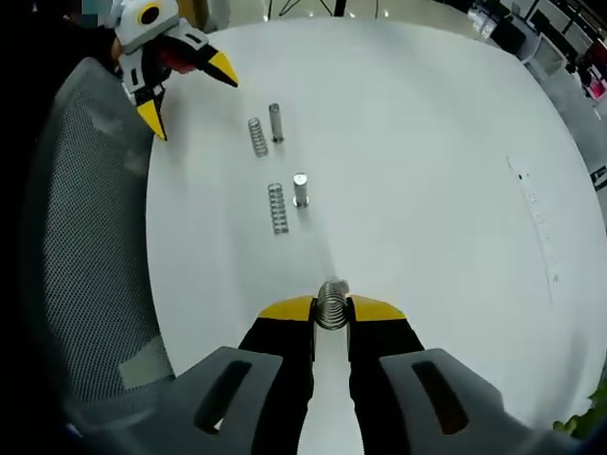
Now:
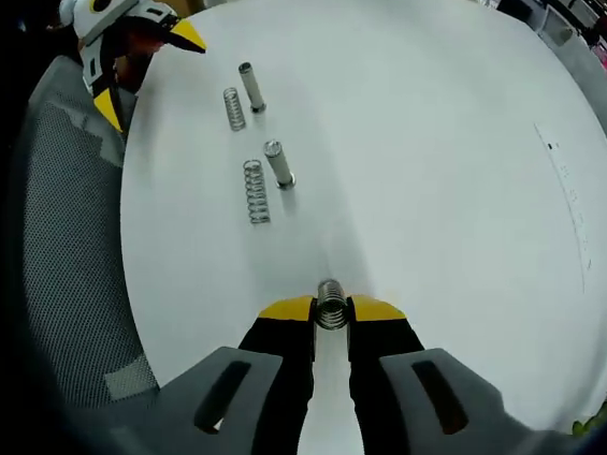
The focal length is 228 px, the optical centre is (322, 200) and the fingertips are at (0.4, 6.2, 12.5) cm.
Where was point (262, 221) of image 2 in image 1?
[282, 232]
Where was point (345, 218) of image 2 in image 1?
[350, 233]
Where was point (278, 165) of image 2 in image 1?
[300, 191]
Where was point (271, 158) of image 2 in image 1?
[298, 186]
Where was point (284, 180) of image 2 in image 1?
[301, 201]
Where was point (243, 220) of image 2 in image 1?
[266, 231]
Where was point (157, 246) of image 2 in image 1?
[186, 248]
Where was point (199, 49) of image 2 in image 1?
[232, 83]
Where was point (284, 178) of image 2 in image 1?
[301, 200]
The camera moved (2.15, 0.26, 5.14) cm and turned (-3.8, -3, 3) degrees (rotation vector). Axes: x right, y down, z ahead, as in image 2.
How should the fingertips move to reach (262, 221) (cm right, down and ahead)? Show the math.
Same point in image 1: (282, 232)
Lens distortion: small
With the camera's turn undone = (282, 232) rotated by (3.8, 3, -3) degrees = (296, 218)
Shift in x = 296 − 262 = 34 px
Pixels from centre = 296 − 322 = -26 px
Depth = (focal length × move right − pixels from centre × move ahead) ÷ shift = (228 × 2.15 − (-26) × 5.14) ÷ 34 = (490.2 − (-133.64)) ÷ 34 = 623.84 ÷ 34 = 18.3 cm
Right of the camera ≈ -5.0 cm
Down from the camera ≈ 1.7 cm
Offset = (right, down, depth) − fingertips = (-5.0, 1.7, 18.3) − (0.4, 6.2, 12.5) = (-5.4, -4.5, 5.8) cm
Would the fingertips close on that exact spot? no
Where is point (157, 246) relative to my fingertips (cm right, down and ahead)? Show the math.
Same point in image 1: (186, 248)
Lens distortion: too large to triangulate
Estimated depth ≈ 17.0 cm
Right of the camera ≈ -15.5 cm
Down from the camera ≈ 4.3 cm
Offset = (right, down, depth) − fingertips = (-15.5, 4.3, 17.0) − (0.4, 6.2, 12.5) = (-15.9, -1.9, 4.5) cm
Would the fingertips close on that exact spot? no
